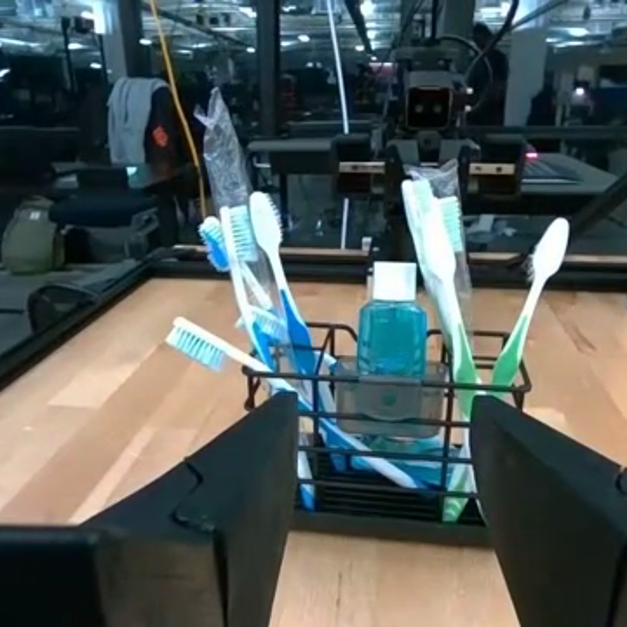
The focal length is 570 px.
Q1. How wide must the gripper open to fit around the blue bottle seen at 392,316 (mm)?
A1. 35 millimetres

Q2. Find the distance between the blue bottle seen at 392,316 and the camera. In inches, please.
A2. 11.6 inches

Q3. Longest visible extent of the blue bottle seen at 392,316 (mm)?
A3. 81 millimetres

